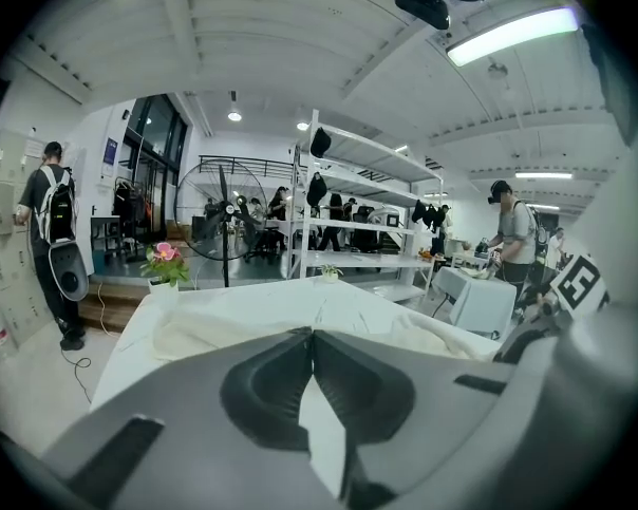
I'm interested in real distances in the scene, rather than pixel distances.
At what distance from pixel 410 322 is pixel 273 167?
7399 millimetres

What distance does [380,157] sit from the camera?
1.636 m

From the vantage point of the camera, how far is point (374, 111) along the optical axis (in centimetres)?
182.1

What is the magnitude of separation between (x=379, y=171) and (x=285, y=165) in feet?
18.151

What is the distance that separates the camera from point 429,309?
1.942 m

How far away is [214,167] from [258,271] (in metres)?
1.507

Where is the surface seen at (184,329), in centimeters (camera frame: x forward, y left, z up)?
(24.7, 27.4, -15.6)

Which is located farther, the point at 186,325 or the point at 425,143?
the point at 425,143

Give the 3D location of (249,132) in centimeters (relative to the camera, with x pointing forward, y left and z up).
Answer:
(552.2, 294.0, 533.3)

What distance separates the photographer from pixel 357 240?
9.361 feet

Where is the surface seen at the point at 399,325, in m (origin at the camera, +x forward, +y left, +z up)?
(0.357, -0.202, -0.176)

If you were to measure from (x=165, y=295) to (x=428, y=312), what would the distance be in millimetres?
2561

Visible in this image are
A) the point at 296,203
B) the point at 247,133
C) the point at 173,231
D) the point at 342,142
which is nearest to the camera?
the point at 342,142

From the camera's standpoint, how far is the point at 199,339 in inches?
9.29

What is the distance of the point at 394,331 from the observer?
335 millimetres

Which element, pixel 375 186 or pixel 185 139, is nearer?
pixel 375 186

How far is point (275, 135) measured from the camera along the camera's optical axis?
5.905 m

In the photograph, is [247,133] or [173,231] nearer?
[173,231]

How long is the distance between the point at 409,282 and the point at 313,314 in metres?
2.685

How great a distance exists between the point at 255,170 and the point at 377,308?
7.301m

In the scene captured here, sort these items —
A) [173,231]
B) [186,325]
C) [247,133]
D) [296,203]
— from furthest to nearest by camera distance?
[247,133] > [173,231] > [296,203] > [186,325]

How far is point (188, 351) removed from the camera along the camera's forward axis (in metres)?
0.202

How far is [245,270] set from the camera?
7.032 feet
